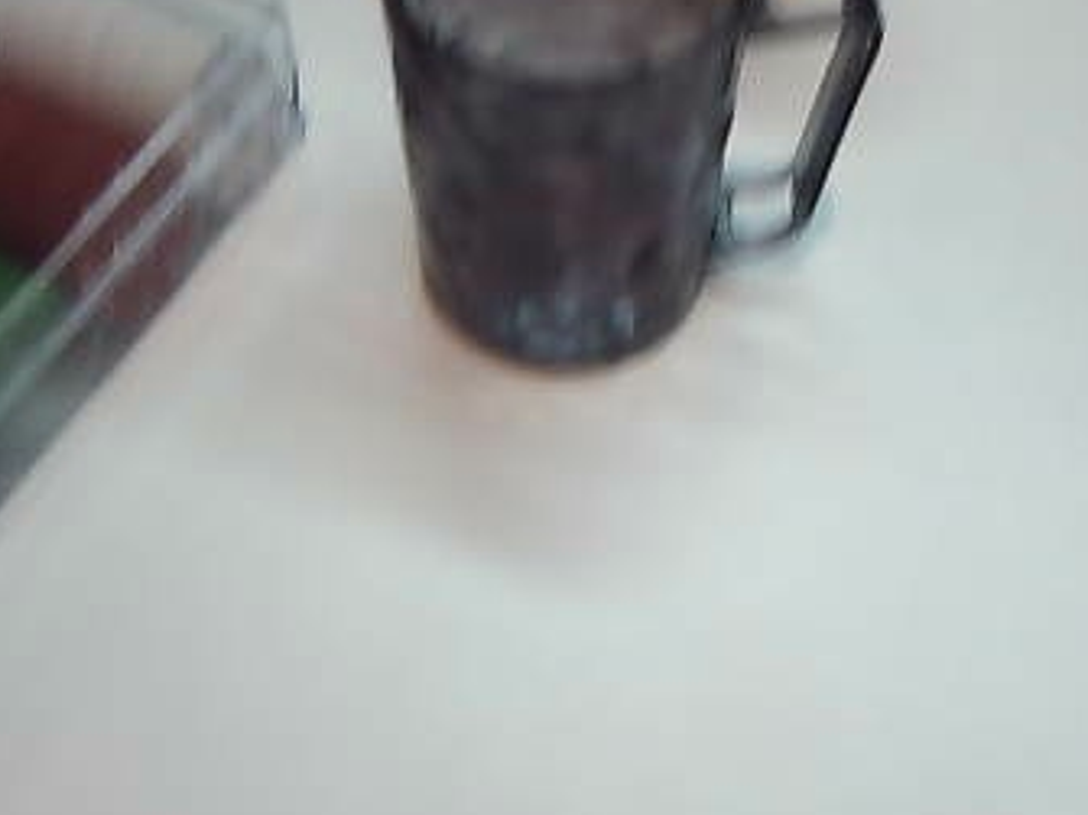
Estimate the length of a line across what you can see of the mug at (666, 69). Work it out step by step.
Physical size ≈ 10.2 cm
Endpoints: (401, 109), (880, 38)
Size in pixels = √((880 − 401)² + (109 − 38)²) = 484 px
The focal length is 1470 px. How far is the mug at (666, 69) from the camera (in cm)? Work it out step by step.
Depth = focal length × physical size / size in pixels = 1470 × 10.2 / 484 = 31.0 cm
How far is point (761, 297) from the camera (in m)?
0.37
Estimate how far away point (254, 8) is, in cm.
35.8
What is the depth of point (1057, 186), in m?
0.40
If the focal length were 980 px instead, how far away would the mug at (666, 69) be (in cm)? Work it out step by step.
Depth = focal length × physical size / size in pixels = 980 × 10.2 / 484 = 20.7 cm
